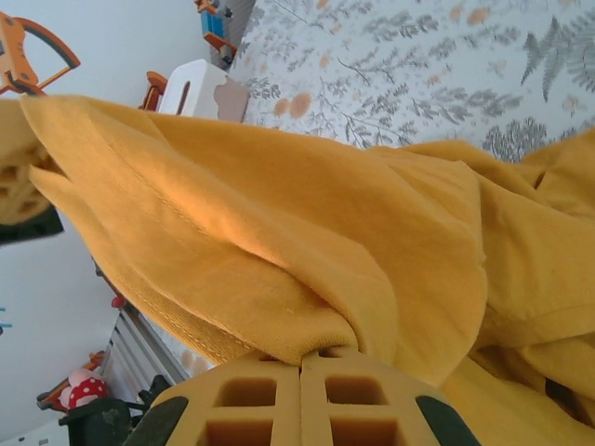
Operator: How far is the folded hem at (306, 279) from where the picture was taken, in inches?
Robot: Approximately 3.5 in.
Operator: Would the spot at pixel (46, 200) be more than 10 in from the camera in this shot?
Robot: no
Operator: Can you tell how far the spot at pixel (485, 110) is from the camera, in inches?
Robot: Depth: 13.2 in.
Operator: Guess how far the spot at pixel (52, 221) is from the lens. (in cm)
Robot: Approximately 21.9 cm.
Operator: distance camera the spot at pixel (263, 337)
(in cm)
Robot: Close to 7.9 cm.
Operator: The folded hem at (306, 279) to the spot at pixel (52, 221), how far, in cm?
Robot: Approximately 19.8 cm.
